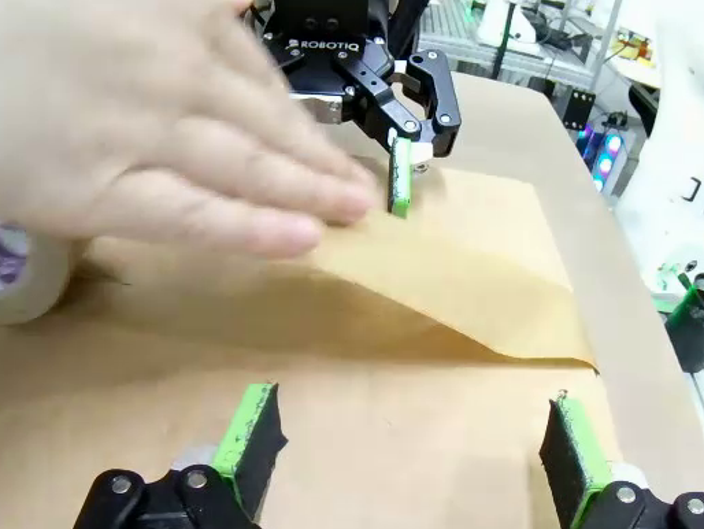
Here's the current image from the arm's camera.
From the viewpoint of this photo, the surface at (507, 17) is one hundred thirty-seven centimetres away.
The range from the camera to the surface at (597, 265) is forty-one centimetres.
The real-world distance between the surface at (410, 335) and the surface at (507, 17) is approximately one hundred fifty-one centimetres.
